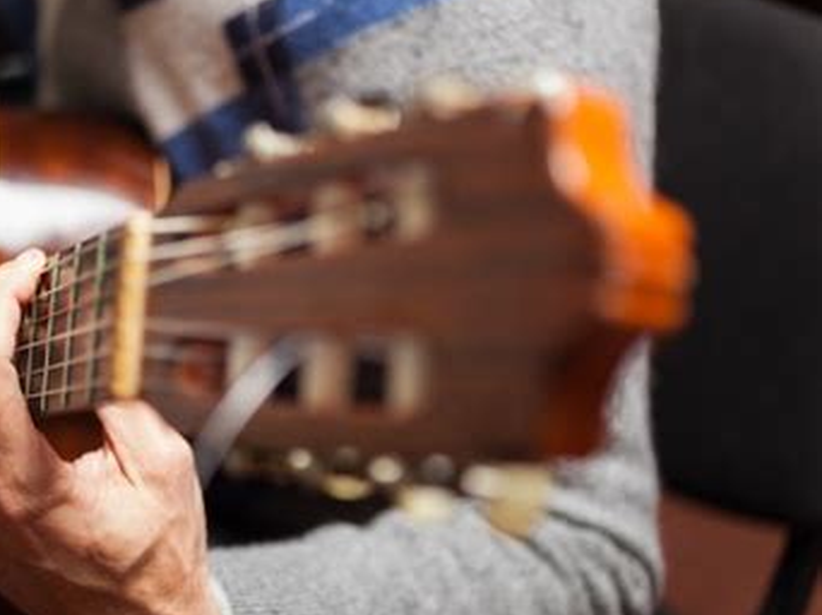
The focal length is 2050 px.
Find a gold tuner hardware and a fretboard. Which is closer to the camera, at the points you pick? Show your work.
Gold tuner hardware: pixel (510, 496), depth ≈ 50.0 cm
Fretboard: pixel (70, 327), depth ≈ 61.7 cm
Compare the depths: 50.0 < 61.7
Closer: gold tuner hardware
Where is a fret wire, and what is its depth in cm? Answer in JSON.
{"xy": [97, 313], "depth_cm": 59.7}
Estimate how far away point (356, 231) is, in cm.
52.0
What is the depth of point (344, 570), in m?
0.77
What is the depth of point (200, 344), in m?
0.56
